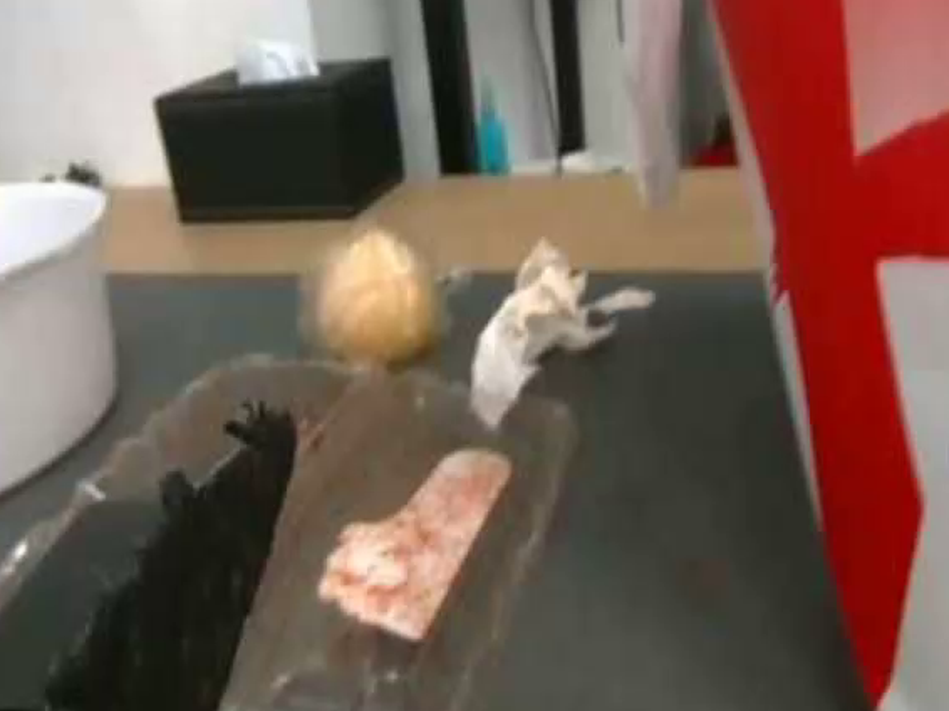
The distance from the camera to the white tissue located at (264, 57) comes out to 32.7 inches.
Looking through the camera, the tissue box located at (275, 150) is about 31.5 inches away.
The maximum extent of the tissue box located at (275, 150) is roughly 9.1 inches.
